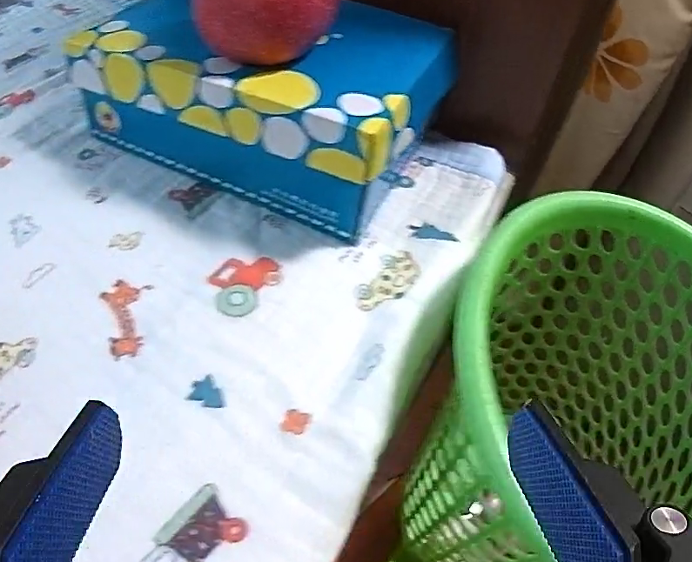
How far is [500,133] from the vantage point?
1.285 feet

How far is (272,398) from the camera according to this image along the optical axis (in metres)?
0.248

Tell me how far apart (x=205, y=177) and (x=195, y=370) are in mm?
139

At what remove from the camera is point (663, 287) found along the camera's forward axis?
0.340 metres

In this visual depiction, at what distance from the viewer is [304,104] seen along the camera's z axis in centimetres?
26.0

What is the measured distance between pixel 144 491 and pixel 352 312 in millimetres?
142

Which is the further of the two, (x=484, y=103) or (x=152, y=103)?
(x=484, y=103)

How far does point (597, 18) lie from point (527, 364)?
0.270 m

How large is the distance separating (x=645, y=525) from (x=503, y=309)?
27.5 cm

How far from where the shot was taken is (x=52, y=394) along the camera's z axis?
0.761ft

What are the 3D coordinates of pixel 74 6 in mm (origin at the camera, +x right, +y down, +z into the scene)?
(-315, -321, 511)

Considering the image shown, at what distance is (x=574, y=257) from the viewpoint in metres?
0.337

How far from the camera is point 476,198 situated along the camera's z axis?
0.351 metres

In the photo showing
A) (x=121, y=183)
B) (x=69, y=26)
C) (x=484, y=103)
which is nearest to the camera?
(x=121, y=183)

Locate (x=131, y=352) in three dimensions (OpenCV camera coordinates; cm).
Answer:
(-10.8, 3.7, 25.5)

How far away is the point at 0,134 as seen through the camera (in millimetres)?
349

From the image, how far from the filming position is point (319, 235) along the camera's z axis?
32.2cm

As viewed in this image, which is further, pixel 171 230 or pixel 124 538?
pixel 171 230

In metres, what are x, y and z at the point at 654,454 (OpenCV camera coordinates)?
(0.255, 0.144, 0.375)

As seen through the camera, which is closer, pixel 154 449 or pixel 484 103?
pixel 154 449

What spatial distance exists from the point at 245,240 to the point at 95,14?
1.299 feet

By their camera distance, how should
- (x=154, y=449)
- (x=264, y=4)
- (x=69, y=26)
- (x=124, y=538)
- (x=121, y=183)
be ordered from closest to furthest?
1. (x=124, y=538)
2. (x=154, y=449)
3. (x=264, y=4)
4. (x=121, y=183)
5. (x=69, y=26)

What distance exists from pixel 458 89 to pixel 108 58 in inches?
9.85
